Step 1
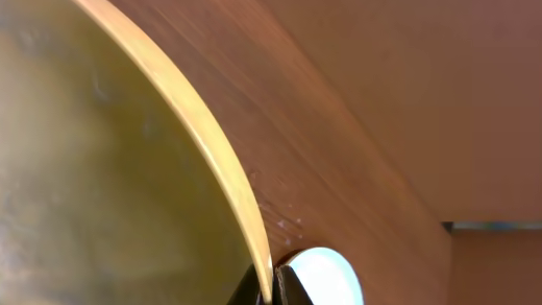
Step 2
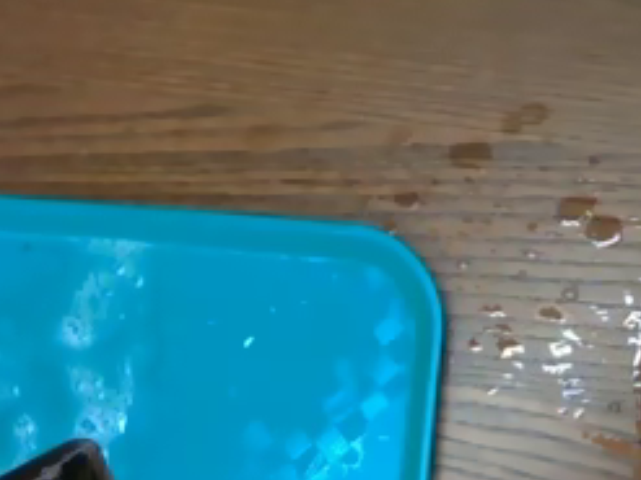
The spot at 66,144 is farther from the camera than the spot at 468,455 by 89 mm.
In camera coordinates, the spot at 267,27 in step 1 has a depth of 507 mm.
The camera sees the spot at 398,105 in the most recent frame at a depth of 416 mm.
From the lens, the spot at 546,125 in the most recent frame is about 393 mm away.
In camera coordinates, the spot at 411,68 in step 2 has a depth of 419 mm.
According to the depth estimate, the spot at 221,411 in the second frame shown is 402 mm from the camera.
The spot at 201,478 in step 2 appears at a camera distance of 397 mm.
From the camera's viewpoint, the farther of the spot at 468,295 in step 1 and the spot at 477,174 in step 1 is the spot at 468,295 in step 1.
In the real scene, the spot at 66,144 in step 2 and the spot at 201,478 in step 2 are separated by 181 mm, point to point.
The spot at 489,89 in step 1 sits 498 mm from the camera.
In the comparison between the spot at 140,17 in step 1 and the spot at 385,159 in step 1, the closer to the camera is the spot at 140,17 in step 1.
